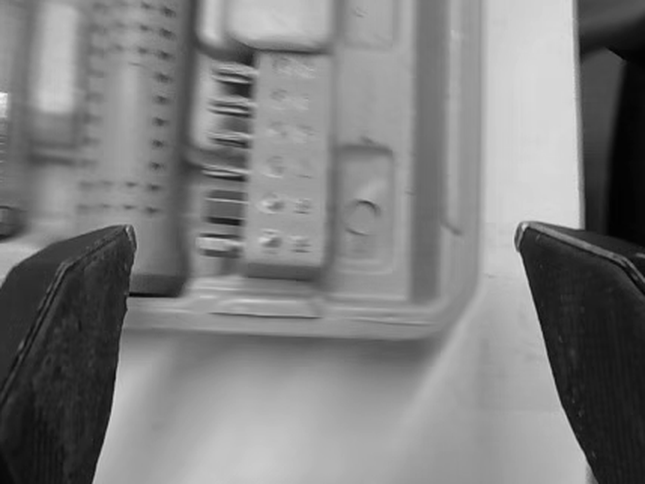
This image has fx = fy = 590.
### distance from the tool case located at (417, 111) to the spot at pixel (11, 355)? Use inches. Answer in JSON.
{"result_in": 4.0}

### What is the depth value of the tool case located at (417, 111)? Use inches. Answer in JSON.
{"result_in": 5.3}

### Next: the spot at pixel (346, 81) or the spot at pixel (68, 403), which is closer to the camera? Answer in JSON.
{"result": "spot at pixel (68, 403)"}

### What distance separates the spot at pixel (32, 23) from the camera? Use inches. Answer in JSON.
{"result_in": 4.9}

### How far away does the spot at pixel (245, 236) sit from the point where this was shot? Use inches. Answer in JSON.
{"result_in": 4.7}

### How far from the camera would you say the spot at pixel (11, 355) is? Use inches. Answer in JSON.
{"result_in": 2.3}

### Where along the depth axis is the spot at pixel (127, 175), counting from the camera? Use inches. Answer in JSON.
{"result_in": 4.5}

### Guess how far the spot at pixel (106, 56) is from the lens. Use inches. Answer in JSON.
{"result_in": 4.6}

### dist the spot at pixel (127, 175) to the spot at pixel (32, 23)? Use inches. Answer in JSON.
{"result_in": 1.7}

